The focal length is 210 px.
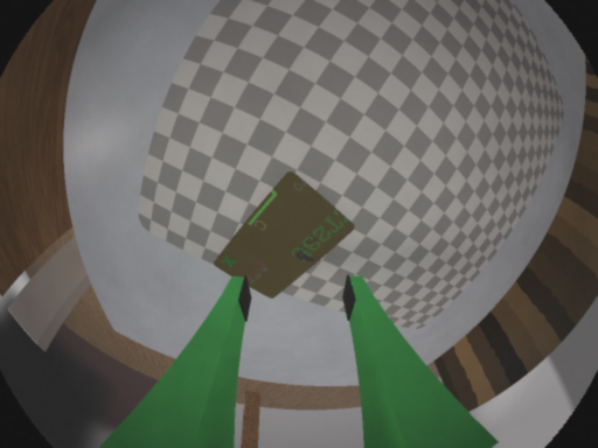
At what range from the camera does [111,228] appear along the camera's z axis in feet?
0.394

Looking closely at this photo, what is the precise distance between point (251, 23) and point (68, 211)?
59.6cm

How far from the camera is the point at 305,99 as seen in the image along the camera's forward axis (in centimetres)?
9.0

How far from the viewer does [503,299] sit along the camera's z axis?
0.900 ft

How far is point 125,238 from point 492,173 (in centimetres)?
29.4

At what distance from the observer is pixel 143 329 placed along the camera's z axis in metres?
0.192

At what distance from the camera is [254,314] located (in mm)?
165

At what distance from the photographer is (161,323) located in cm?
18.0

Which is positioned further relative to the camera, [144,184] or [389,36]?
[144,184]

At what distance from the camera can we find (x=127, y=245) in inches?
5.05

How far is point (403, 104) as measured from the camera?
9.0 cm

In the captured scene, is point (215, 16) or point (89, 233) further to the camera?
point (89, 233)

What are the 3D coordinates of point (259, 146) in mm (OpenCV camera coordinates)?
(-20, -40, 101)

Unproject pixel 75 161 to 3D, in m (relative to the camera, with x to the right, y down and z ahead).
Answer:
(-0.180, -0.050, 0.090)

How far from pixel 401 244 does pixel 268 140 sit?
0.111m

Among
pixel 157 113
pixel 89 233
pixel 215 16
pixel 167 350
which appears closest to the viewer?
pixel 215 16

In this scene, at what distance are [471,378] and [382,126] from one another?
56.5 cm
